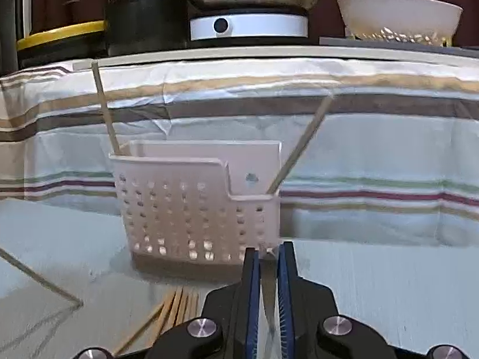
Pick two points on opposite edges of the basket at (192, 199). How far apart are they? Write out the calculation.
True span ~ 14.0 cm
Edges: (195, 141), (195, 262)
Span in the image = 262 - 141 = 121 px
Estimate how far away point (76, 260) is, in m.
0.417
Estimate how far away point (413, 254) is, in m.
0.421
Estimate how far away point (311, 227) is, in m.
0.569
